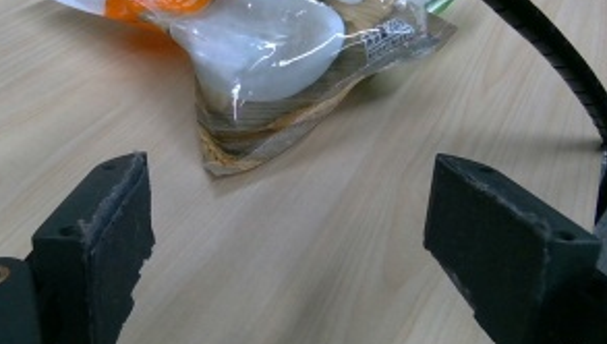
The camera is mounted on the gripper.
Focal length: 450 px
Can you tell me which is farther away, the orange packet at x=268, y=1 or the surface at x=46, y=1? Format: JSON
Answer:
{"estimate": "surface at x=46, y=1"}
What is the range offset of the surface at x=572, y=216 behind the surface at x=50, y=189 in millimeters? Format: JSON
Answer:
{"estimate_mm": 37}
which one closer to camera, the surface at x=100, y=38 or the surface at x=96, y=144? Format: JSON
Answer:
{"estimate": "surface at x=96, y=144"}
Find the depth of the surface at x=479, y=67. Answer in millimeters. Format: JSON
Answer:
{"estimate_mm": 298}
